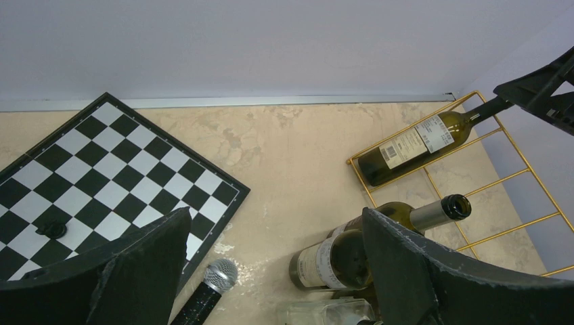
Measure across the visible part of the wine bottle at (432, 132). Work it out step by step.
True size ≈ 7.2 cm
Opposite edges: (426, 120), (444, 153)
Size in the image = sqrt((444 - 426)^2 + (153 - 120)^2) = 38 px
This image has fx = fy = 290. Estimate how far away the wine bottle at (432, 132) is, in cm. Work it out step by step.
Distance = focal length * true size / size in the image = 290 * 7.2 / 38 = 54.9 cm
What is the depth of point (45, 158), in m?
0.447
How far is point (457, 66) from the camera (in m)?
0.752
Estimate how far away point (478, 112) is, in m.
0.526
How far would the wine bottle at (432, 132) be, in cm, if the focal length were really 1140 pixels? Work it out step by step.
Distance = focal length * true size / size in the image = 1140 * 7.2 / 38 = 216.0 cm
